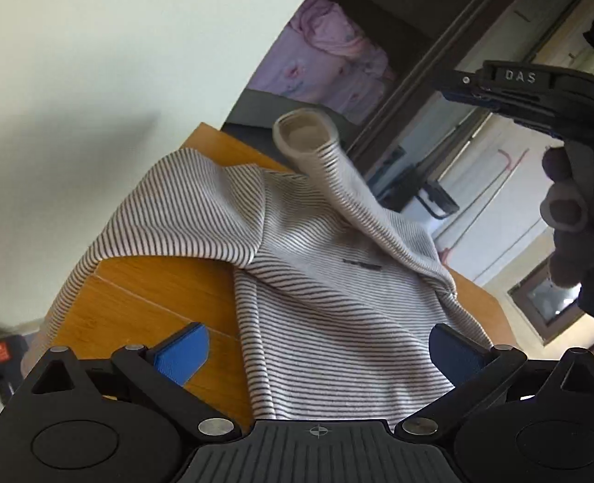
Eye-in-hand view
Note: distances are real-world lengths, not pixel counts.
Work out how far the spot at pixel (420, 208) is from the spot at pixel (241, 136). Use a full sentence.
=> The distance of the spot at pixel (420, 208) from the spot at pixel (241, 136) is about 88 cm.
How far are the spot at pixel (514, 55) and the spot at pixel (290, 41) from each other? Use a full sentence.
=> The distance separating the spot at pixel (514, 55) and the spot at pixel (290, 41) is roughly 121 cm.
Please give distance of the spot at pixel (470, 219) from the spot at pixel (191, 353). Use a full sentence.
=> Between the spot at pixel (470, 219) and the spot at pixel (191, 353), the distance is 188 cm.
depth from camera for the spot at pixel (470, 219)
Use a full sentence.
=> Relative to the camera, the spot at pixel (470, 219) sits at a depth of 172 cm.
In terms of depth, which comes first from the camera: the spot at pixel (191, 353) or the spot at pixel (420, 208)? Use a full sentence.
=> Of the spot at pixel (420, 208) and the spot at pixel (191, 353), the one nearer the lens is the spot at pixel (191, 353).
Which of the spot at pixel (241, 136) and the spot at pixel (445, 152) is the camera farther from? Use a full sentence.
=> Comparing the spot at pixel (241, 136) with the spot at pixel (445, 152), the object at greater depth is the spot at pixel (445, 152).
